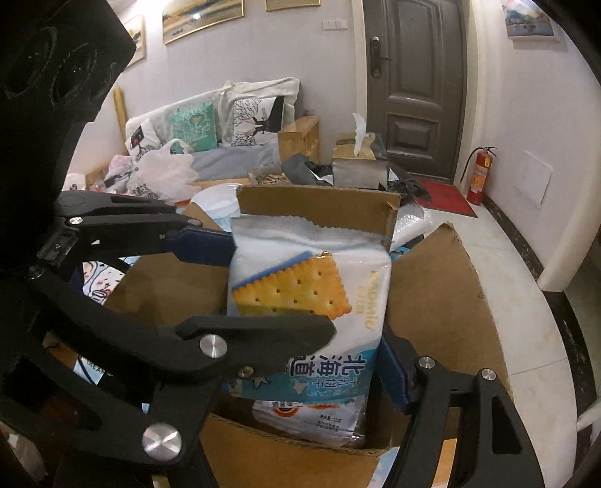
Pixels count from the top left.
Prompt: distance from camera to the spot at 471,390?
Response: 6 centimeters

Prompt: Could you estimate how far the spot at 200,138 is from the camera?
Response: 144 centimeters

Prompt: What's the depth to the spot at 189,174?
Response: 59 centimeters

